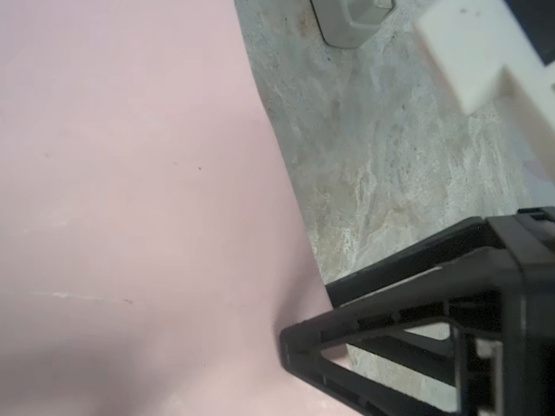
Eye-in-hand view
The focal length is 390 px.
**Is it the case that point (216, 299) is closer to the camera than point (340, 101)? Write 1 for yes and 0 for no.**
1

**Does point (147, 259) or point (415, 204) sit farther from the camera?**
Point (415, 204).

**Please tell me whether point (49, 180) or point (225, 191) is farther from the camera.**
Point (225, 191).

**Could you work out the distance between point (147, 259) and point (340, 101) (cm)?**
24.5 cm.

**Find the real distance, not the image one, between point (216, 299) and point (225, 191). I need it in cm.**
3.6 cm.

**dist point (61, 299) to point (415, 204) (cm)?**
32.6 cm.

